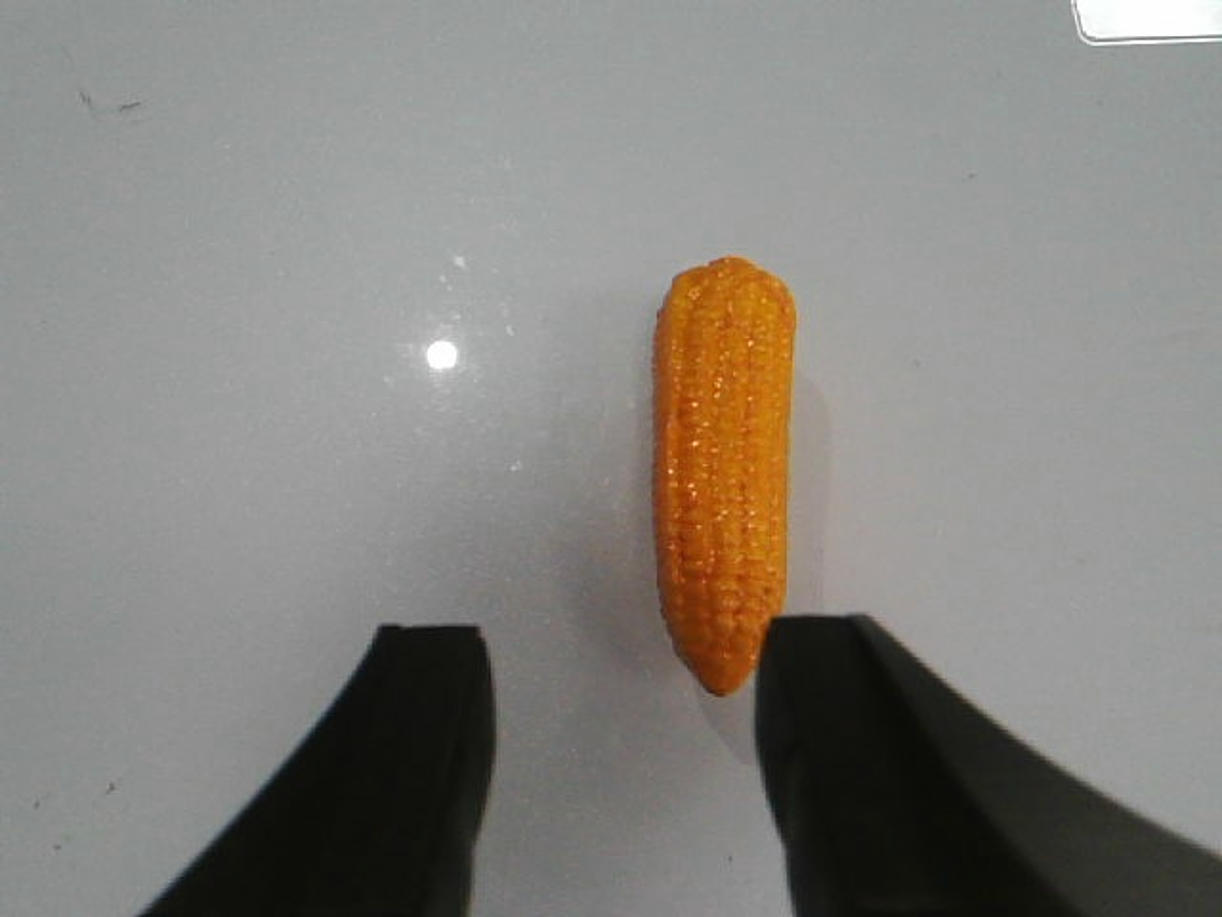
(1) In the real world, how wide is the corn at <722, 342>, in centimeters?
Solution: About 3.8 cm, judging by the image.
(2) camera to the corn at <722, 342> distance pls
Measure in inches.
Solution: Depth: 11.1 in.
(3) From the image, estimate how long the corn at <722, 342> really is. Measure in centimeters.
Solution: I'd guess 13.3 cm.
